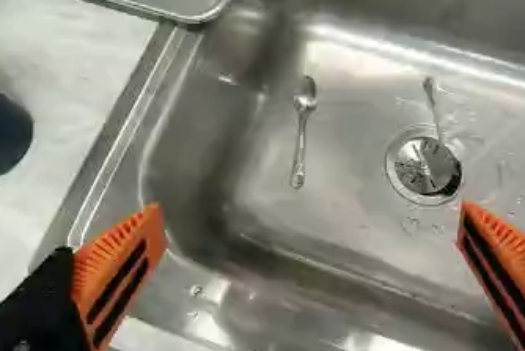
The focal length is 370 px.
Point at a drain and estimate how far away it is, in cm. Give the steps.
Location: (422, 166)
Edge pixels: (390, 144), (454, 193)
Apparent span = √((454 - 390)² + (193 - 144)²) = 81 px
True span ≈ 10.8 cm
Distance = focal length · true span / apparent span = 370 · 10.8 / 81 = 49.3 cm
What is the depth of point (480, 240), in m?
0.158
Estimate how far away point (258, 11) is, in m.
0.434
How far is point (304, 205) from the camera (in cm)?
50.4
